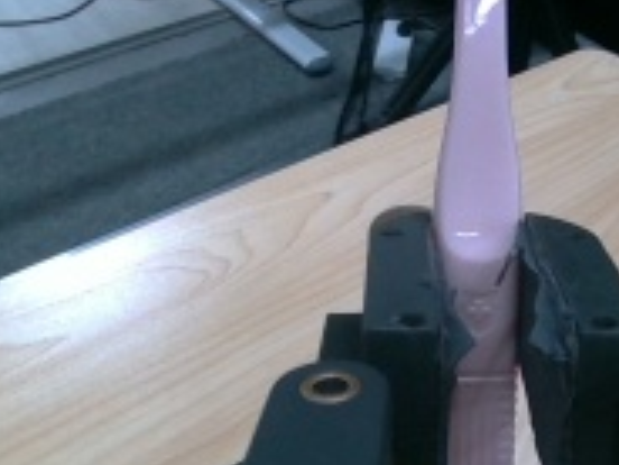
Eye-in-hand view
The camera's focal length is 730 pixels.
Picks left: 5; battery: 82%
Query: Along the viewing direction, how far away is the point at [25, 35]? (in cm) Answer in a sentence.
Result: The depth is 168.9 cm.
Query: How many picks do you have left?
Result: I have 5 picks left.
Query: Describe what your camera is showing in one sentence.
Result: Dark gripper jaws hold a glossy pink object with a ribbed lower part above a light wood-grain tabletop, with a grey floor, cables and a metal leg in the background.
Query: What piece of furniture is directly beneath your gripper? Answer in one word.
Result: Table
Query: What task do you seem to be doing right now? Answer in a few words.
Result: Holding a pink object
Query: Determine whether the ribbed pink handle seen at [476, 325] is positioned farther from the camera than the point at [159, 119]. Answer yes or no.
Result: no
